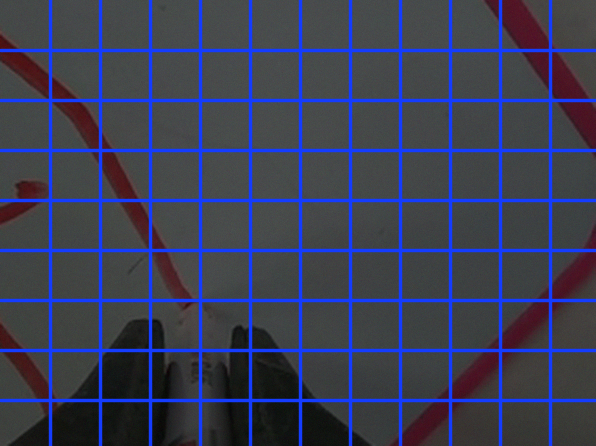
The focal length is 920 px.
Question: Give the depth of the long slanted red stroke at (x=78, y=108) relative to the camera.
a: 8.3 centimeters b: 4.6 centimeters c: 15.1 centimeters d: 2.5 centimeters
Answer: c

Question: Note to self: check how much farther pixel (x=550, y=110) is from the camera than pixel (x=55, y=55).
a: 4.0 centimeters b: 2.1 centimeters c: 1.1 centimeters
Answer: a

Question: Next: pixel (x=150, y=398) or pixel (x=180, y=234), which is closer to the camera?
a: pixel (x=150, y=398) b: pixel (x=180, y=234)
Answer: a

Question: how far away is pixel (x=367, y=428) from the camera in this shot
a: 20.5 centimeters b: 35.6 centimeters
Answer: a

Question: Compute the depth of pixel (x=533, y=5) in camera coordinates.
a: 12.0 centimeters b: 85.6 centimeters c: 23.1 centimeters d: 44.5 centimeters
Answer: c

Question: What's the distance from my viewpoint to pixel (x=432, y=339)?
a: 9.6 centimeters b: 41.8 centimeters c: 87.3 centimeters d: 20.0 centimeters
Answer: d

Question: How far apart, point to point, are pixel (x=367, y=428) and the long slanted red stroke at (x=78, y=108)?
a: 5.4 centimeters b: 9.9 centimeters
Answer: b

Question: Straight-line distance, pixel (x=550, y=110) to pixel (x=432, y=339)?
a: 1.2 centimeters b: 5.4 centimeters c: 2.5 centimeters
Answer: b

